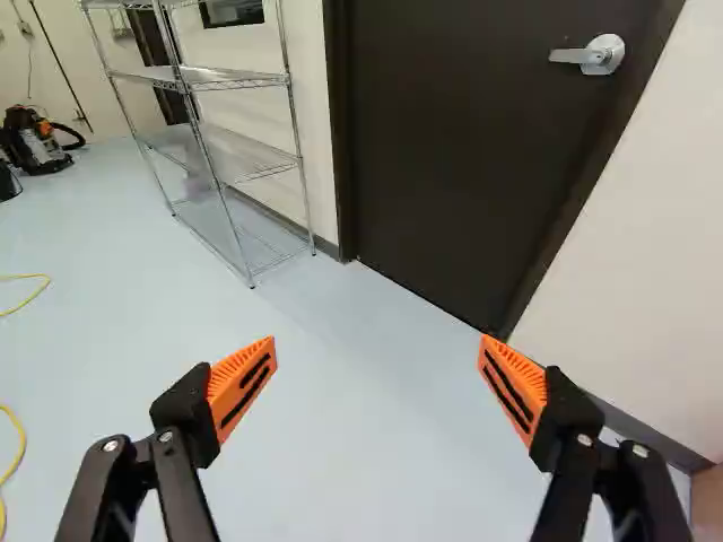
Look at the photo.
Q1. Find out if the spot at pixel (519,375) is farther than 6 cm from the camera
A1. yep

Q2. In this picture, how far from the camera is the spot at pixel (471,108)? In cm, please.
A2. 81

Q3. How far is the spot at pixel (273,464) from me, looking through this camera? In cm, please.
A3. 83

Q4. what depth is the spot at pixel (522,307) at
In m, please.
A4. 0.97

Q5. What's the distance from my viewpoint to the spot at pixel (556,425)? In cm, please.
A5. 11

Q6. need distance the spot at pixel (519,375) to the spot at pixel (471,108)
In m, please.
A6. 0.91

